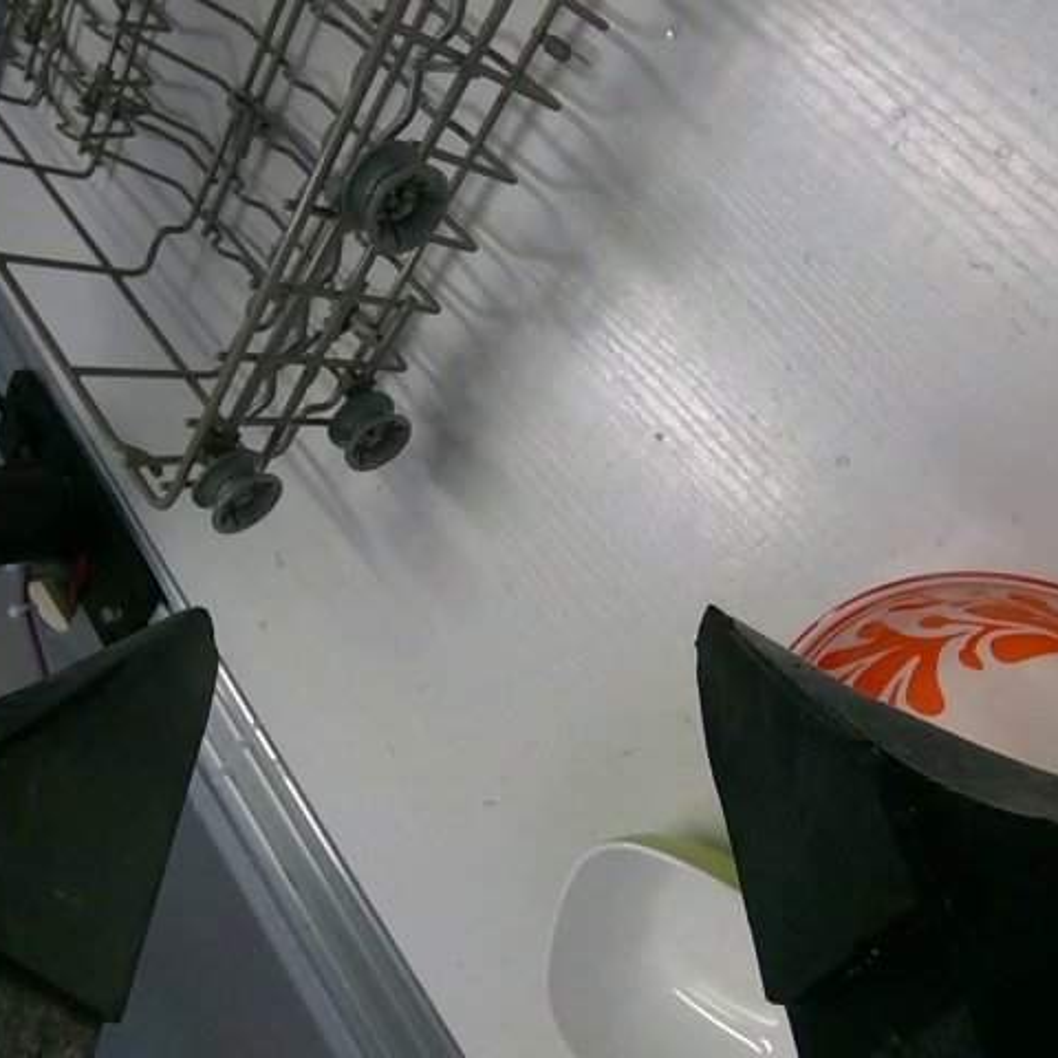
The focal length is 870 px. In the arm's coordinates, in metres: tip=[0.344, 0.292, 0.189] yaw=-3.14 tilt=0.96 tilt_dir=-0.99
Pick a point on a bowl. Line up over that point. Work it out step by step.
Bowl: at (1041, 671)
Spot straight below the gripper: (794, 530)
Gap right in the picture ≈ 0.073 m
Gap up in the picture ≈ -0.031 m
Picture right, in the arm's axes = (cos(yaw), sin(yaw)) = (cos(-3.14), sin(-3.14)) = (-1.000, -0.002)
Picture up, in the arm's axes = (-sin(yaw), cos(yaw)) = (0.002, -1.000)
Move = gap right × picture right + gap up × picture up = 0.073 × (-1.000, -0.002) + (-0.031) × (0.002, -1.000) = (-0.073, 0.031) m
Target = tip + move = (0.344, 0.292) + (-0.073, 0.031) = (0.271, 0.323) m
Distance to move = √((-0.073)² + 0.031²) = 0.079 m
Lined up before moving (within 0.02 m)? 0.079 ≥ 0.02, so no
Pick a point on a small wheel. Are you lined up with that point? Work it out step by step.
Small wheel: at (369, 430)
Spot straight below the gripper: (794, 530)
Gap right in the picture ≈ -0.148 m
Gap up in the picture ≈ 0.031 m
Picture right, in the arm's axes = (cos(yaw), sin(yaw)) = (cos(-3.14), sin(-3.14)) = (-1.000, -0.002)
Picture up, in the arm's axes = (-sin(yaw), cos(yaw)) = (0.002, -1.000)
Move = gap right × picture right + gap up × picture up = -0.148 × (-1.000, -0.002) + 0.031 × (0.002, -1.000) = (0.148, -0.031) m
Target = tip + move = (0.344, 0.292) + (0.148, -0.031) = (0.492, 0.261) m
Distance to move = √(0.148² + (-0.031)²) = 0.151 m
Lined up (within 0.02 m)? 0.151 ≥ 0.02, so no
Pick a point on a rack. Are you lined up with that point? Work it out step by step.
Rack: at (184, 153)
Spot straight below the gripper: (794, 530)
Gap right in the picture ≈ -0.321 m
Gap up in the picture ≈ 0.174 m
Picture right, in the arm's axes = (cos(yaw), sin(yaw)) = (cos(-3.14), sin(-3.14)) = (-1.000, -0.002)
Picture up, in the arm's axes = (-sin(yaw), cos(yaw)) = (0.002, -1.000)
Move = gap right × picture right + gap up × picture up = -0.321 × (-1.000, -0.002) + 0.174 × (0.002, -1.000) = (0.321, -0.173) m
Target = tip + move = (0.344, 0.292) + (0.321, -0.173) = (0.665, 0.119) m
Distance to move = √(0.321² + (-0.173)²) = 0.365 m
Lined up (within 0.02 m)? 0.365 ≥ 0.02, so no
